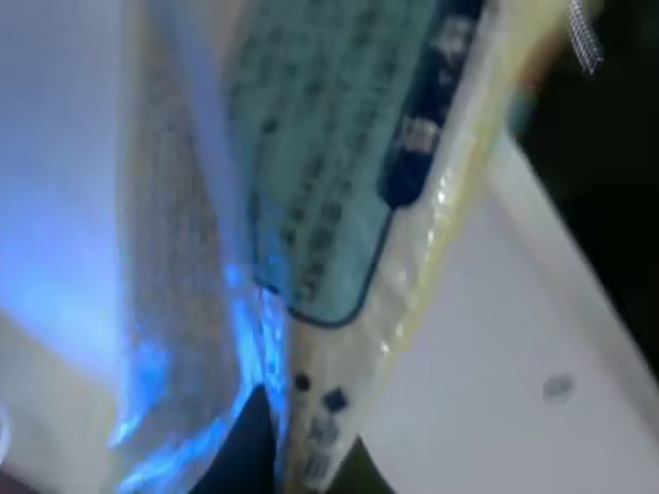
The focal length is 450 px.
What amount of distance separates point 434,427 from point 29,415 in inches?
10.10

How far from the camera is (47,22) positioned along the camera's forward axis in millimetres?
201

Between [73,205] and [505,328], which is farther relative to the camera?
[505,328]

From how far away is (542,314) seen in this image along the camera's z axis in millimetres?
282

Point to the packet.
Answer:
(337, 179)

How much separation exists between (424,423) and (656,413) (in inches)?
6.34

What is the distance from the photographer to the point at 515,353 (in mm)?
288

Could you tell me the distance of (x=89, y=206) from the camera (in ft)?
0.757

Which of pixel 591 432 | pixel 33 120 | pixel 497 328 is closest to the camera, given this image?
pixel 33 120

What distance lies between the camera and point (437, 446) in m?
0.311

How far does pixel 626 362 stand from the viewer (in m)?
0.306

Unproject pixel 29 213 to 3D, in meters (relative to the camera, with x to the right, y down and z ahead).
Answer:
(-0.164, -0.018, 0.229)

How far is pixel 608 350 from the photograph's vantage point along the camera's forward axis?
0.300 metres

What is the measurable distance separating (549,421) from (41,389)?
32.6 cm

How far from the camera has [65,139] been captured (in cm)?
21.9

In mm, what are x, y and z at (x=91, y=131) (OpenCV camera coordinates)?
(-123, -60, 219)

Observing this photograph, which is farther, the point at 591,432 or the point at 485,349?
the point at 591,432

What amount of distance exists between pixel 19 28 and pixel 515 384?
1.130 feet
